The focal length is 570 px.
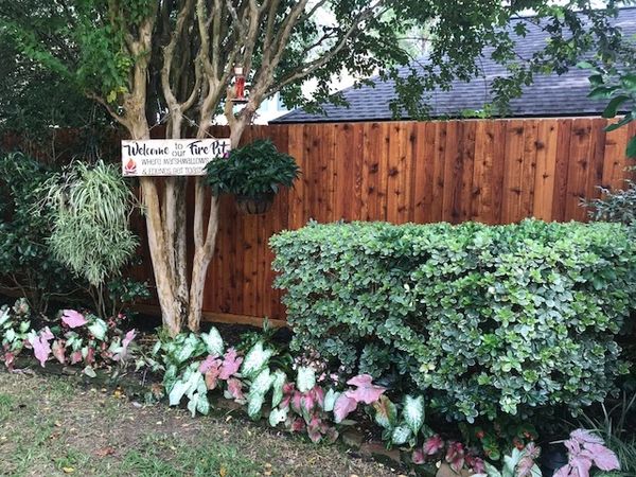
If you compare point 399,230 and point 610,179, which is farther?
point 610,179

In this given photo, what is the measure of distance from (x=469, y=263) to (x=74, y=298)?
375 centimetres

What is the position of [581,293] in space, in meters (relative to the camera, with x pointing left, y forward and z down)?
(-1.20, 2.62, 0.25)

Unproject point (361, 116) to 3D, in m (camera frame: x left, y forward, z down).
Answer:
(-0.67, 8.72, -1.86)

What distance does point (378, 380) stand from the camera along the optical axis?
3258 millimetres

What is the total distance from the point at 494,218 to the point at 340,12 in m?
2.61

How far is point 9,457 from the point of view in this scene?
2.97m

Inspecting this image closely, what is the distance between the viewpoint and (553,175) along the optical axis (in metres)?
3.92

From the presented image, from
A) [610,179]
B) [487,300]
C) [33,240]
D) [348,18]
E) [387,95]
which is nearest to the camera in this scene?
[487,300]

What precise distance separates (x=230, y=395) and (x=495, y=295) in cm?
175

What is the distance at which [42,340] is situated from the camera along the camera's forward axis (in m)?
4.10

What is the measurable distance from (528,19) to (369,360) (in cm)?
361

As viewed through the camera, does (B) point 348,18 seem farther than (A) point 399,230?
Yes

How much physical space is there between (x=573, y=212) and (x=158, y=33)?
11.4ft

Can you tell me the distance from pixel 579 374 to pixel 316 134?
2734 mm

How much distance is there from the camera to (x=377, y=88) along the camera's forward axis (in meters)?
9.77

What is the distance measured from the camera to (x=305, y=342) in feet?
11.4

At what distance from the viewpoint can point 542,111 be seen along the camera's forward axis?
23.9ft

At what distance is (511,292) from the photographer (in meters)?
2.53

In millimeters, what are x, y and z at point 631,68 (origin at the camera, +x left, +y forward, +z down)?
(-2189, 4012, -1189)

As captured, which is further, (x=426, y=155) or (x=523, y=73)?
(x=523, y=73)

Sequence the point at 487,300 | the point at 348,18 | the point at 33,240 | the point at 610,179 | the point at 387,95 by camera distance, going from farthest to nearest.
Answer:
1. the point at 387,95
2. the point at 348,18
3. the point at 33,240
4. the point at 610,179
5. the point at 487,300

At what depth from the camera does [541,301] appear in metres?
2.53
